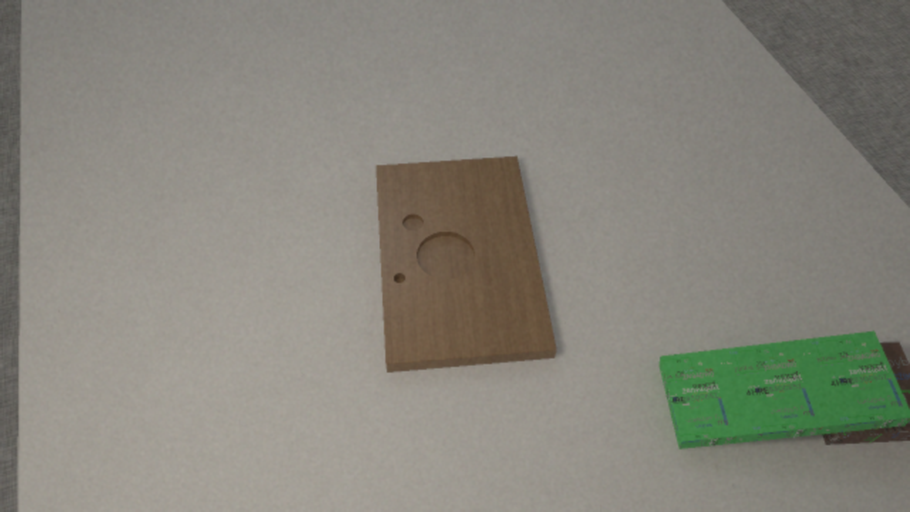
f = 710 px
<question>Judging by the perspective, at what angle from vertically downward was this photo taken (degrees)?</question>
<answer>approx. 35°</answer>
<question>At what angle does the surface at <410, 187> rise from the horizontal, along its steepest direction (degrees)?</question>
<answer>approx. 0°</answer>
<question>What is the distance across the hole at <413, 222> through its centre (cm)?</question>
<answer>approx. 1.9 cm</answer>
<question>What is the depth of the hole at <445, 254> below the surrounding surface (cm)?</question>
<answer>approx. 0.7 cm</answer>
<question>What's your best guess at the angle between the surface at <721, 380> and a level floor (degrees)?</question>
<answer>approx. 10°</answer>
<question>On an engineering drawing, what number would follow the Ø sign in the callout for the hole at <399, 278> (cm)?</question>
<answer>approx. 1.0 cm</answer>
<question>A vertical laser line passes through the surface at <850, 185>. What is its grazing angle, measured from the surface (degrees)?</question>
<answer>approx. 90°</answer>
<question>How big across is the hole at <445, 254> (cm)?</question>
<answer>approx. 5.0 cm</answer>
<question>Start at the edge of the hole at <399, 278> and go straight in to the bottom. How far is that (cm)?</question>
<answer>approx. 0.8 cm</answer>
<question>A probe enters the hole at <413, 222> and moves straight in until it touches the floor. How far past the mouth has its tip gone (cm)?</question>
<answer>approx. 0.6 cm</answer>
